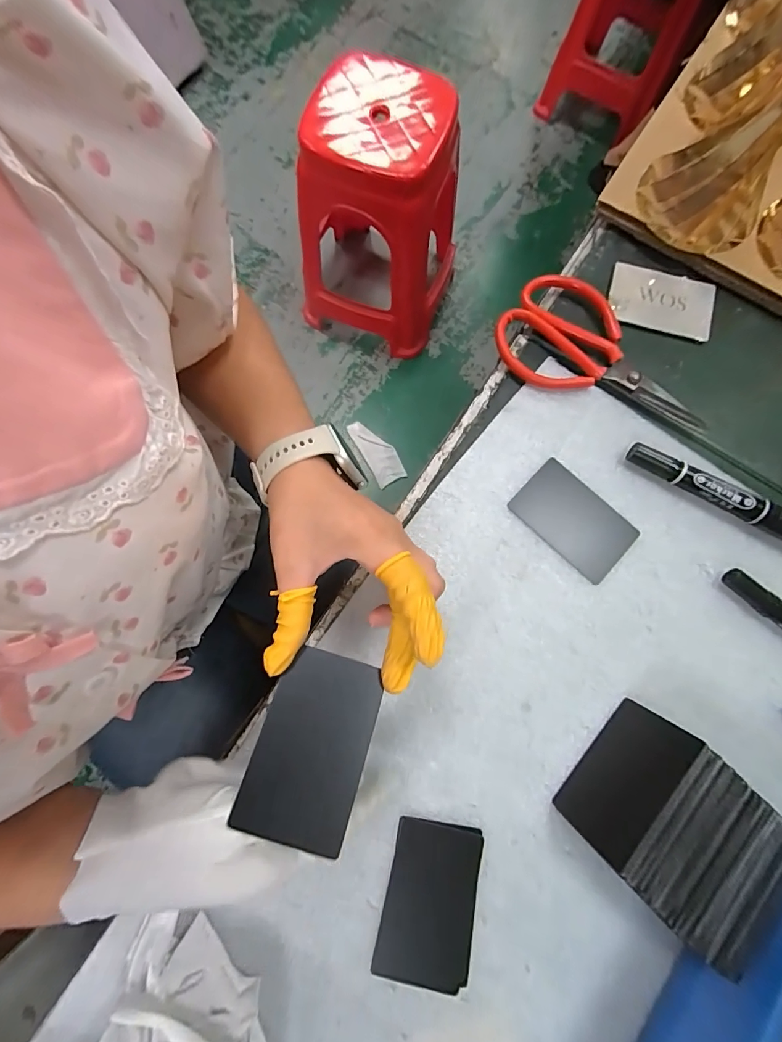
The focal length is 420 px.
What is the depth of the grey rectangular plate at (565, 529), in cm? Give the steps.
Edges: (528, 480), (619, 560)
True size ≈ 8.9 cm
Size in the image = √((619 − 528)² + (560 − 480)²) = 121 px
Depth = focal length × true size ÷ size in the image = 420 × 8.9 ÷ 121 = 30.9 cm
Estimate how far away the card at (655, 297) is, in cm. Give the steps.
Edges: (608, 290), (713, 314)
True size ≈ 8.7 cm
Size in the image = √((713 − 608)² + (314 − 290)²) = 108 px
Depth = focal length × true size ÷ size in the image = 420 × 8.7 ÷ 108 = 33.8 cm
